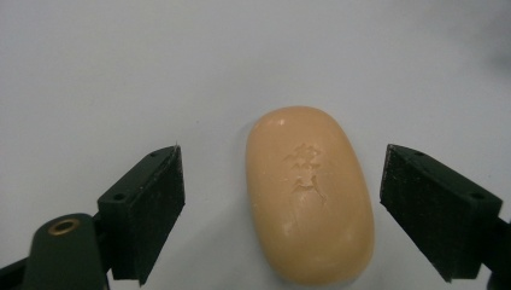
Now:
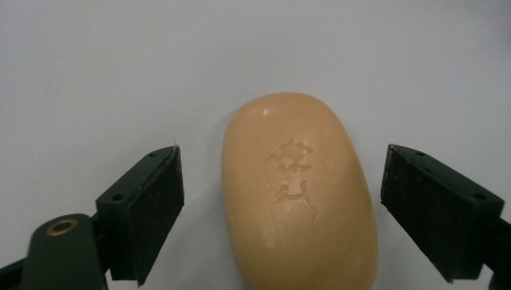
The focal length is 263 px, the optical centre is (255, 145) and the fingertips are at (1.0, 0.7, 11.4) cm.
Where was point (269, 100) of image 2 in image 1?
[283, 112]
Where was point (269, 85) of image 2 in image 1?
[281, 100]
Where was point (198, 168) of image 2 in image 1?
[223, 168]
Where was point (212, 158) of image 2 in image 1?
[235, 160]
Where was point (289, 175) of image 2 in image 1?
[302, 171]
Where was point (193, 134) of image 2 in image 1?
[216, 141]
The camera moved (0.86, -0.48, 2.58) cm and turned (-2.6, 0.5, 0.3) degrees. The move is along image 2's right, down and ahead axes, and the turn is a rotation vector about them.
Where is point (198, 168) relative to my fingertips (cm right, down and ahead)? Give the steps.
Same point in image 1: (223, 168)
Lens distortion: small
With the camera's turn undone = (223, 168) rotated by (2.6, -0.5, -0.3) degrees = (221, 156)
Parallax in x = 221 - 198 = 23 px
Pixels from centre = 221 - 255 = -34 px
Depth = (focal length · move right - pixels from centre · move ahead) / parallax = (263 · 0.86 - (-34) · 2.58) / 23 = (226.18 - (-87.72)) / 23 = 313.9 / 23 = 13.6 cm
Right of the camera = (x - centre x) · depth / focal length = (198 - 255) · 13.6 / 263 = -2.9 cm
Down from the camera = (y - centre y) · depth / focal length = (168 - 145) · 13.6 / 263 = 1.2 cm
From the fingertips = (right, down, depth) - fingertips = (-2.9, 1.2, 13.6) - (1.0, 0.7, 11.4) = (-3.9, 0.5, 2.2) cm
Is that point where the fingertips would close? no
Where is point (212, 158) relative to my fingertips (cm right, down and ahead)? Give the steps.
Same point in image 1: (235, 160)
Lens distortion: small
With the camera's turn undone = (235, 160) rotated by (2.6, -0.5, -0.3) degrees = (233, 148)
Parallax in x = 233 - 212 = 21 px
Pixels from centre = 233 - 255 = -22 px
Depth = (focal length · move right - pixels from centre · move ahead) / parallax = (263 · 0.86 - (-22) · 2.58) / 21 = (226.18 - (-56.76)) / 21 = 282.94 / 21 = 13.5 cm
Right of the camera = (x - centre x) · depth / focal length = (212 - 255) · 13.5 / 263 = -2.2 cm
Down from the camera = (y - centre y) · depth / focal length = (158 - 145) · 13.5 / 263 = 0.7 cm
From the fingertips = (right, down, depth) - fingertips = (-2.2, 0.7, 13.5) - (1.0, 0.7, 11.4) = (-3.2, 0.0, 2.1) cm
Is that point where the fingertips would close? no
